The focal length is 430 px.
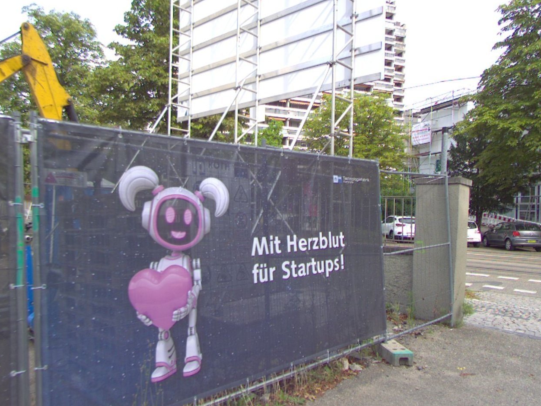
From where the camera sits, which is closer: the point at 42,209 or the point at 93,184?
the point at 42,209

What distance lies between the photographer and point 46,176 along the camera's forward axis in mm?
2293

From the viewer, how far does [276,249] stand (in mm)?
3510

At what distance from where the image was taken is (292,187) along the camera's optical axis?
3698 mm

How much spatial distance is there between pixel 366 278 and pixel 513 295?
469 cm

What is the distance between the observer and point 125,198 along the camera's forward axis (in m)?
2.66

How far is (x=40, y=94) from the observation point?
483 cm

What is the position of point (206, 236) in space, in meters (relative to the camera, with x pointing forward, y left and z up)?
(3.07, 0.46, -0.23)

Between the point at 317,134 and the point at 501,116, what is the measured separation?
44.1 ft

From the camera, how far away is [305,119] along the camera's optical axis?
229 inches

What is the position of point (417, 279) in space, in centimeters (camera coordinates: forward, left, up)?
(622, -208, -106)

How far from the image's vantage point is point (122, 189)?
264 cm

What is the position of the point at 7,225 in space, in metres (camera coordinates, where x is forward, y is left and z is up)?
(2.14, 1.36, -0.11)

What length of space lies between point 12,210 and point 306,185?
7.68ft

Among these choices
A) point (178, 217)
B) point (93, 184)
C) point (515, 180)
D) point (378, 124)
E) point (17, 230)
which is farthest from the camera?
point (378, 124)

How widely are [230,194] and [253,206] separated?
0.95 feet

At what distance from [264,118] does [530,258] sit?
1427 cm

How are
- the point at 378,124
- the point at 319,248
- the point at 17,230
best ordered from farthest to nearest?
the point at 378,124
the point at 319,248
the point at 17,230

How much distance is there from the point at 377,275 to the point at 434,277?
34.5 inches

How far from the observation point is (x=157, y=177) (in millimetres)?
2794

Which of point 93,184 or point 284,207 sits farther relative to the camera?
point 284,207

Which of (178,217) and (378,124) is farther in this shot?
(378,124)

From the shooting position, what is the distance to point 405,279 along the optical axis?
6.39 metres
